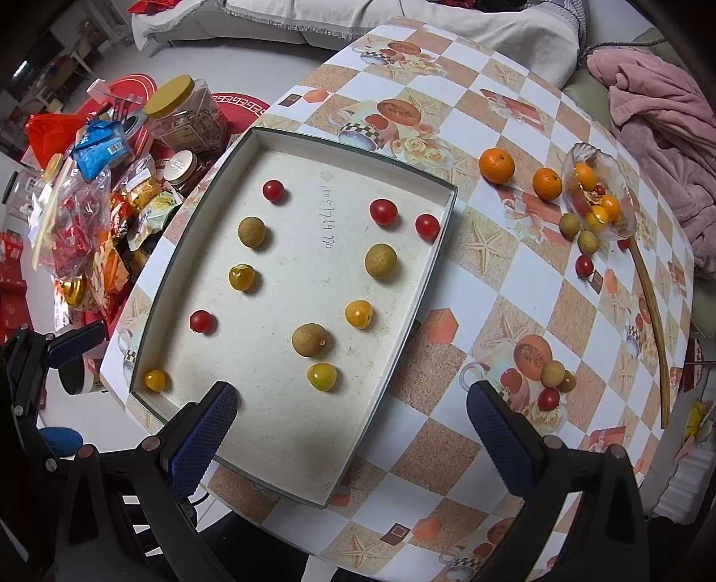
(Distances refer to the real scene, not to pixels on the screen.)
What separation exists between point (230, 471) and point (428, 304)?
0.241 meters

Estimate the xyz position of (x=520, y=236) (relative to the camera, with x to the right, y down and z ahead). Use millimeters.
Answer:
(171, -70, 234)

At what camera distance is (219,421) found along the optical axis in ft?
0.299

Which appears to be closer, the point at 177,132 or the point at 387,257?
the point at 387,257

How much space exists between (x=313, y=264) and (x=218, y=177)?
125mm

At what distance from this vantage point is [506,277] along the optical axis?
0.229 m

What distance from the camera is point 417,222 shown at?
0.224 metres

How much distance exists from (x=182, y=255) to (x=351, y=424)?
0.697 ft

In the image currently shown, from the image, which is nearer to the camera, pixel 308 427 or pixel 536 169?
pixel 308 427

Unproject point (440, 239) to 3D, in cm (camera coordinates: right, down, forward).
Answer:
(7.0, -5.2, 20.4)

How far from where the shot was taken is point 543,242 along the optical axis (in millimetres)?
232

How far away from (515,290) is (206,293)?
29.1 cm

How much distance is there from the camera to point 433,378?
221 millimetres

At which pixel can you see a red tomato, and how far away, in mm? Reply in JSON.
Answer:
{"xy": [549, 399], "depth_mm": 195}

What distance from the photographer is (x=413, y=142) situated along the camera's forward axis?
0.823 feet

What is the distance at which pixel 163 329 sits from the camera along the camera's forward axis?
22.1 centimetres

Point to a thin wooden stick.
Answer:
(651, 309)

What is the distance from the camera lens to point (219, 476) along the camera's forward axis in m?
0.208

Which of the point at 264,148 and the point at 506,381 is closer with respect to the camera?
the point at 506,381
